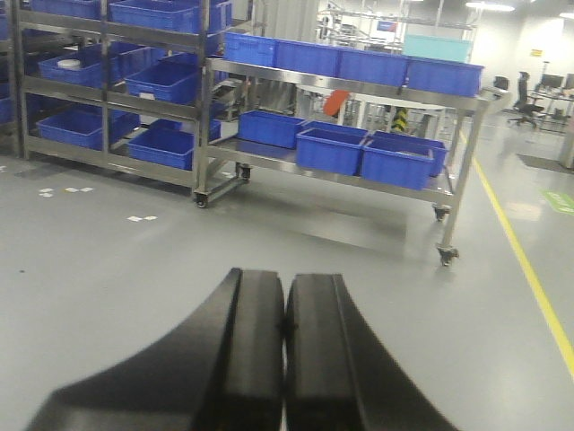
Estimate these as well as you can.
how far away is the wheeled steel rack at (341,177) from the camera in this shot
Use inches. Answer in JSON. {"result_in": 88}
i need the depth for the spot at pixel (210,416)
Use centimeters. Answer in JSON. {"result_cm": 7}
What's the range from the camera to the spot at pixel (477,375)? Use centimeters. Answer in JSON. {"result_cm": 156}
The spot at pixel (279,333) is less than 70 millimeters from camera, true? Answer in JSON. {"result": false}
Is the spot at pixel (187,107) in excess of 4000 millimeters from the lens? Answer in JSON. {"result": false}
